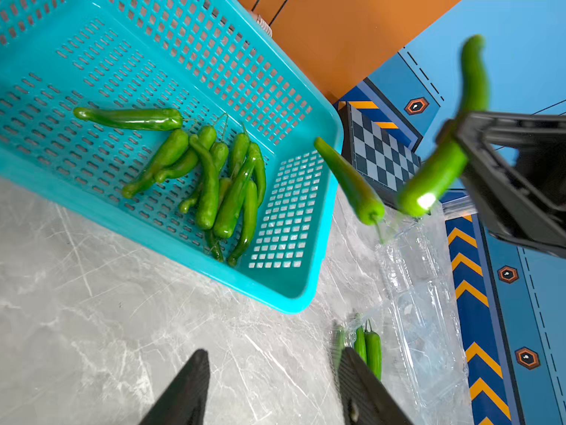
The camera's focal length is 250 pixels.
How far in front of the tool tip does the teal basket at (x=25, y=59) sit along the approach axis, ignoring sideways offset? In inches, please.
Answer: 8.1 in.
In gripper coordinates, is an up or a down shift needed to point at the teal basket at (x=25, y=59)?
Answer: Up.
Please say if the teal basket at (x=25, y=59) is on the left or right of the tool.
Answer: Left.
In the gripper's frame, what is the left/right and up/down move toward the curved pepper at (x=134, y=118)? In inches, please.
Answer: Left: 5.9 in and up: 2.3 in.
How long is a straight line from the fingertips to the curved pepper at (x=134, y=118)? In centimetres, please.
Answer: 26.8 cm.
